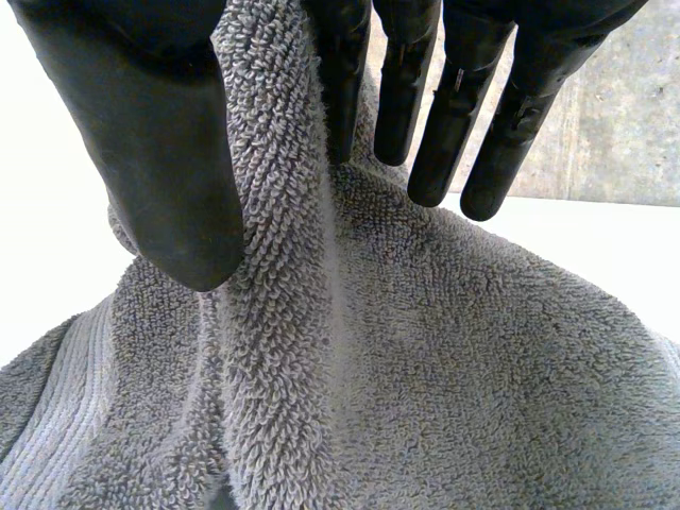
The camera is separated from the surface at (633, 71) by 54.8cm.
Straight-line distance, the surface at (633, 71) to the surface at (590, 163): 12.6cm.
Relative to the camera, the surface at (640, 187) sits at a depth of 57.9cm.
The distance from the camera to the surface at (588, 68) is 57.6cm.
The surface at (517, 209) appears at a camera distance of 59.3cm.
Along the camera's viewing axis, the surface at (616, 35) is 54.7cm out.
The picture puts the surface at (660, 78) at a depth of 53.3cm.
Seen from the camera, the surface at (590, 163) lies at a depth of 60.8cm.
